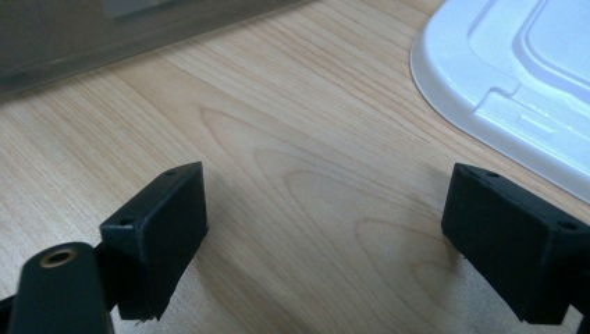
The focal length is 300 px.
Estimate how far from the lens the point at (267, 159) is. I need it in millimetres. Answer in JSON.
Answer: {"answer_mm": 113}
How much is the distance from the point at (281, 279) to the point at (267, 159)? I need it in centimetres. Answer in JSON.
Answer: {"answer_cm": 4.3}
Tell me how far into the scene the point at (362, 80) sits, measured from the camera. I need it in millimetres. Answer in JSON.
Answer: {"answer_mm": 131}
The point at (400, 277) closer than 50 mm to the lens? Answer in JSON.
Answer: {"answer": false}
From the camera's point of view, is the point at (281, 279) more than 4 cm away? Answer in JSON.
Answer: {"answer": true}
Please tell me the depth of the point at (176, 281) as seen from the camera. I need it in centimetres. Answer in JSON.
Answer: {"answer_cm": 7.2}
